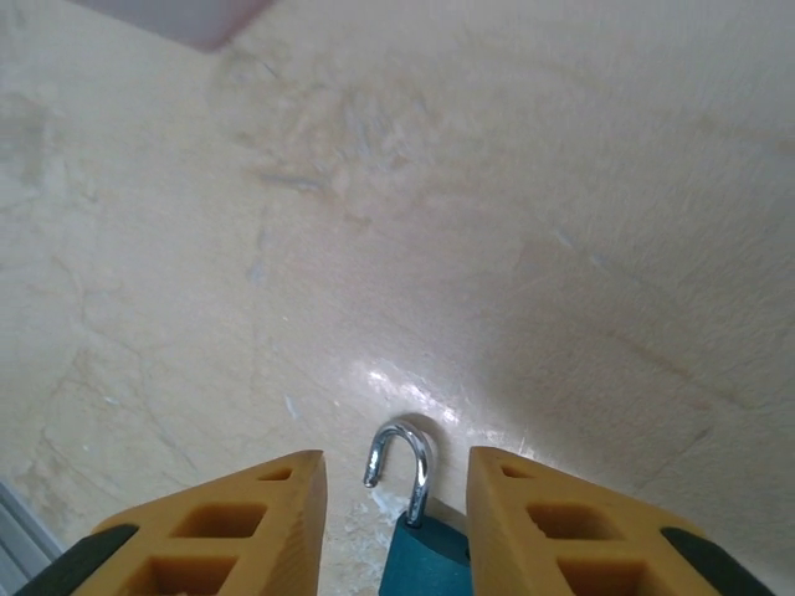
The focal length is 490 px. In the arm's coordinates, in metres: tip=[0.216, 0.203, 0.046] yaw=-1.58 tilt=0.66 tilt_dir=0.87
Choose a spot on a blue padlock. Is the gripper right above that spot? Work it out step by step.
Blue padlock: pixel (429, 551)
Going straight down, the gripper lands at: (471, 432)
Gap right in the picture ≈ -0.008 m
Gap up in the picture ≈ -0.028 m
Picture right, in the arm's axes = (cos(yaw), sin(yaw)) = (cos(-1.58), sin(-1.58)) = (-0.009, -1.000)
Picture up, in the arm's axes = (-sin(yaw), cos(yaw)) = (1.000, -0.009)
Move = gap right * picture right + gap up * picture up = -0.008 * (-0.009, -1.000) + (-0.028) * (1.000, -0.009) = (-0.028, 0.008) m
New position = tip + move = (0.216, 0.203) + (-0.028, 0.008) = (0.188, 0.211) m
Distance to move = sqrt((-0.028)^2 + 0.008^2) = 0.029 m
Lined up (within 0.02 m)? 0.029 >= 0.02, so no
